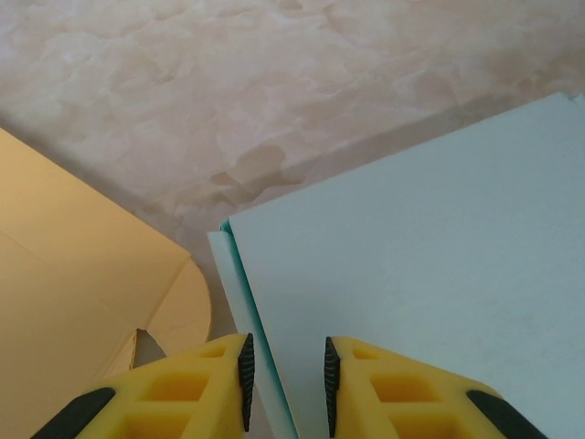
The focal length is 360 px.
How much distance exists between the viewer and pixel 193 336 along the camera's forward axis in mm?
140

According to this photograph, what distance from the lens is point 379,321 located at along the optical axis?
11.5 cm

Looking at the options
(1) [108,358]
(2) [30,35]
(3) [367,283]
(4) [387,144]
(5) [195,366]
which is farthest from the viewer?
(2) [30,35]

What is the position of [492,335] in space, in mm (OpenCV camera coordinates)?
(64, 35, 111)

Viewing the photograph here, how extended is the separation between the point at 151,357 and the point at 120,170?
0.094m

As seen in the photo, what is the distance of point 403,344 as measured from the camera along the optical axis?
0.369ft

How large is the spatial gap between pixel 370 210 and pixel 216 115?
10.6 centimetres

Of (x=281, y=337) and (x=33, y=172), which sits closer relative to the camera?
(x=281, y=337)

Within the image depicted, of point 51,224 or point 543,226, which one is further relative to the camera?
point 51,224

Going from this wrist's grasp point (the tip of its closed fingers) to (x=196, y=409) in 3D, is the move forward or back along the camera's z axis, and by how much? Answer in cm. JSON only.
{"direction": "back", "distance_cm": 3.6}

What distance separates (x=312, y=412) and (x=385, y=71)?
0.171 meters

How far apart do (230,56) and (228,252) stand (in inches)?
4.94

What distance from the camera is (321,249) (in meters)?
0.127

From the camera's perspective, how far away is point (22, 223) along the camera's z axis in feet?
0.546

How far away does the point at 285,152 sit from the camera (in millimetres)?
184

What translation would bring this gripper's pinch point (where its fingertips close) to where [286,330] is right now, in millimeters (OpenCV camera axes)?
(-1, 3, 29)

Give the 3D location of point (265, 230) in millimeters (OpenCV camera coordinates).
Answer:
(-8, 3, 135)

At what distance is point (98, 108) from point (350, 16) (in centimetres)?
15.2

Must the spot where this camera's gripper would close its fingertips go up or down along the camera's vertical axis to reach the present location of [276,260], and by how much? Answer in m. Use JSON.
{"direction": "up", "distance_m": 0.021}

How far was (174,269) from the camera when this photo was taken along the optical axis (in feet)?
0.507

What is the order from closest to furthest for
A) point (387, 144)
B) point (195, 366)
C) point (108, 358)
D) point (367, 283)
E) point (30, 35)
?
point (195, 366)
point (367, 283)
point (108, 358)
point (387, 144)
point (30, 35)

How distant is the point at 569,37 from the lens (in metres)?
0.199

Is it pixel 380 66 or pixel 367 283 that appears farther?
pixel 380 66

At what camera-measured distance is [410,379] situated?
7.0 cm

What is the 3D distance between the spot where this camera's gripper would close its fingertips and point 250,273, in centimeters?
4.1

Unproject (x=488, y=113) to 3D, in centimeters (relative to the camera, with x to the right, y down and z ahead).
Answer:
(10.6, -5.7, 18.7)

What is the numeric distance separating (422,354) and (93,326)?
13.4 cm
